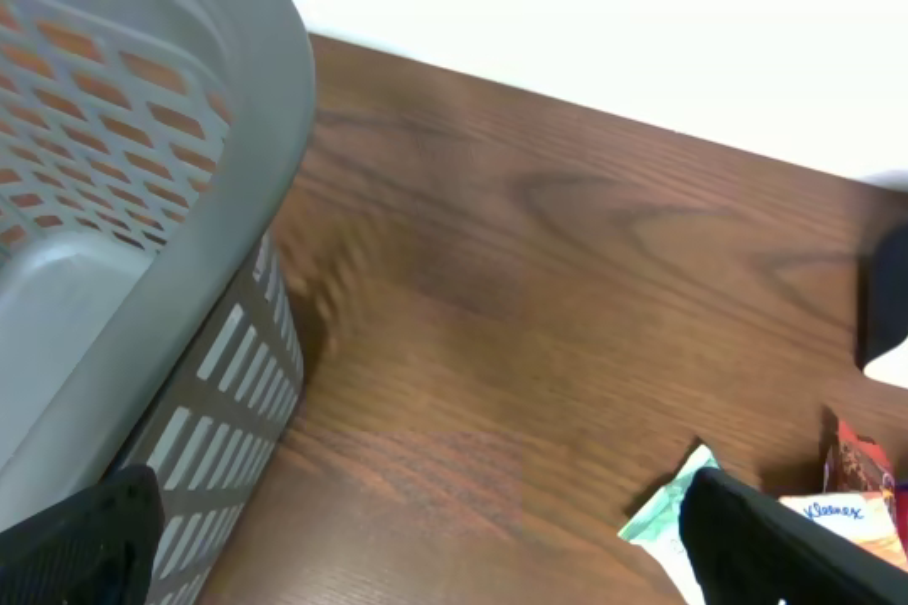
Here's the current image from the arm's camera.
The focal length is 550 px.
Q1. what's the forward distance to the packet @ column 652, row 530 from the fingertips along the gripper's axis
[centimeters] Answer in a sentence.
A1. The axial distance from the jaws to the packet @ column 652, row 530 is 17.1 cm.

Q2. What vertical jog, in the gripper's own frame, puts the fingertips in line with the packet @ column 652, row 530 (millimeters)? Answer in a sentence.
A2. For the arm to point straight at the packet @ column 652, row 530, its up/down shift in the gripper frame is 202 mm down.

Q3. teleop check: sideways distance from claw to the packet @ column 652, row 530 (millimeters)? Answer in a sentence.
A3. The arm's lateral step to align the jaws with the packet @ column 652, row 530 is 146 mm to the right.

